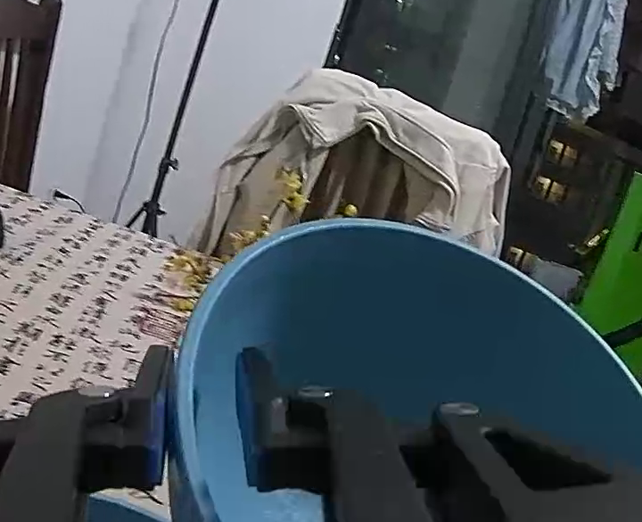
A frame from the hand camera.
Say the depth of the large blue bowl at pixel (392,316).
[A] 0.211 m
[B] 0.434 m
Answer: A
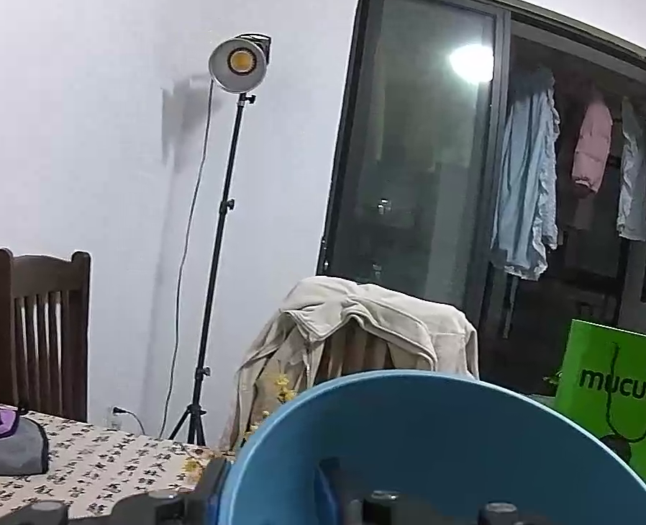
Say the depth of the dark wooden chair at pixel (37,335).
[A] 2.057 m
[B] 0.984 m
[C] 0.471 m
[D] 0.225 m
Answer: B
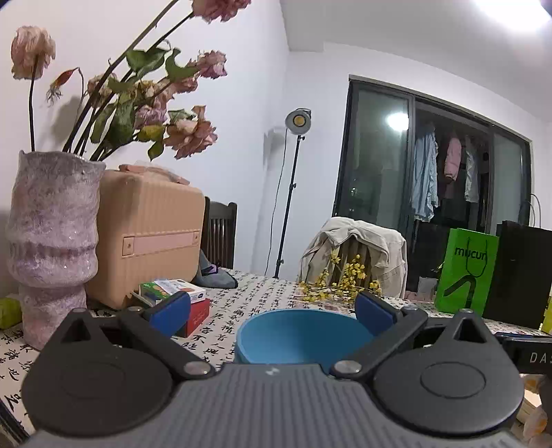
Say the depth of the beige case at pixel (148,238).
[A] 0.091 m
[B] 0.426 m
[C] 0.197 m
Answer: B
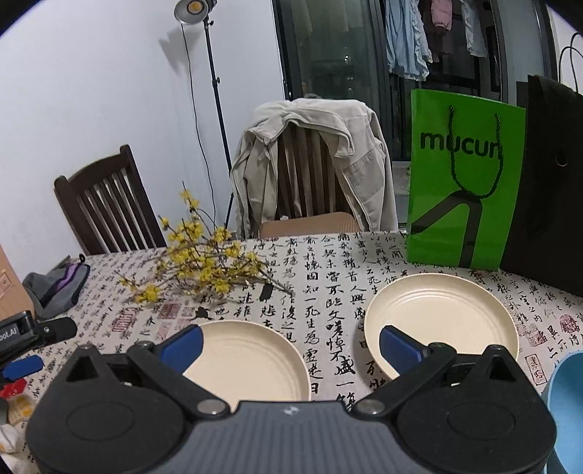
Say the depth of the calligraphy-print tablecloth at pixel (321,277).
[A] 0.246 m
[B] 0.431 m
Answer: B
